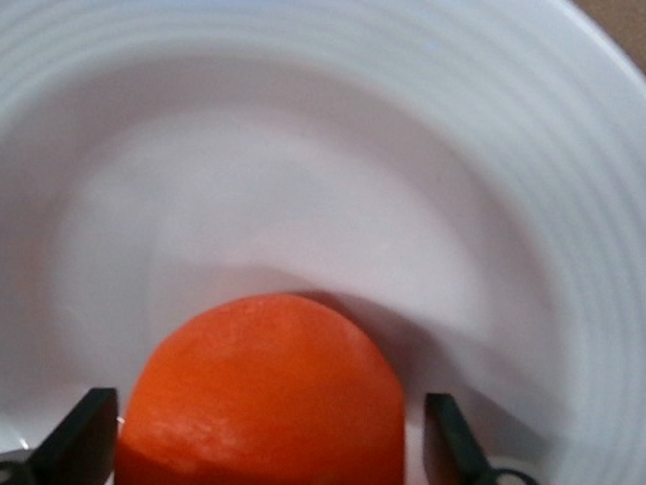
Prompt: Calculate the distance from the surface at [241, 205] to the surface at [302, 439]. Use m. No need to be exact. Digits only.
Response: 0.06

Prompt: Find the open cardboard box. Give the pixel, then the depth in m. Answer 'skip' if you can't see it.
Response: skip

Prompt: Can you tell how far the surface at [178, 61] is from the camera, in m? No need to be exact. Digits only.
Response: 0.11

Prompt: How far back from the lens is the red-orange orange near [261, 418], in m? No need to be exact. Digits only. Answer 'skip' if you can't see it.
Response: 0.12

